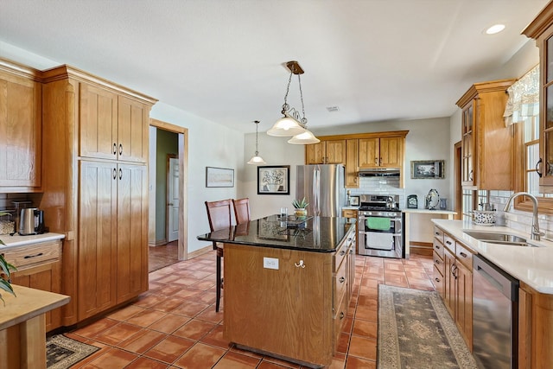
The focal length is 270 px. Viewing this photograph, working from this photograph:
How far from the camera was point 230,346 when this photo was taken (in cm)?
212

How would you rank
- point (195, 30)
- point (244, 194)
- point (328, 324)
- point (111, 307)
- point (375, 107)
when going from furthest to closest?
1. point (244, 194)
2. point (375, 107)
3. point (111, 307)
4. point (195, 30)
5. point (328, 324)

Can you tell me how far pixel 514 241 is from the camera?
7.14 feet

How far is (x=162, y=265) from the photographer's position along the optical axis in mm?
4254

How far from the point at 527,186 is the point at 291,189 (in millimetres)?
4204

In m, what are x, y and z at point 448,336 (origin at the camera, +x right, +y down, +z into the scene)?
(1.46, 1.29, 2.25)

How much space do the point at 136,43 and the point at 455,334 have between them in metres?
3.76

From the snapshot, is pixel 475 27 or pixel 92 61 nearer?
pixel 475 27

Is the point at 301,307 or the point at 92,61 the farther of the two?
the point at 92,61

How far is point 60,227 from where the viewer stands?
229cm

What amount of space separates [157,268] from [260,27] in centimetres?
367

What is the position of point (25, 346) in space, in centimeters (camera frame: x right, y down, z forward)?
(-99, 64, 105)

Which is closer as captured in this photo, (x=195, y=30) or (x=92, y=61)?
(x=195, y=30)

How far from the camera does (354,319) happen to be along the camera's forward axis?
258 centimetres

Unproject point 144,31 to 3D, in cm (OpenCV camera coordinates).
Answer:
(-108, -125, 218)

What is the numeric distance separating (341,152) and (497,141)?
2.94 meters

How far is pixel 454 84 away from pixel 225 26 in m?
2.89

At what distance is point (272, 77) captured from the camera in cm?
309

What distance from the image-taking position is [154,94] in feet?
12.3

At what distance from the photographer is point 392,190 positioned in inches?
207

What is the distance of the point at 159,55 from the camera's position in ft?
8.52

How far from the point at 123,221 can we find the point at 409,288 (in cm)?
340

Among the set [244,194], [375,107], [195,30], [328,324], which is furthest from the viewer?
[244,194]
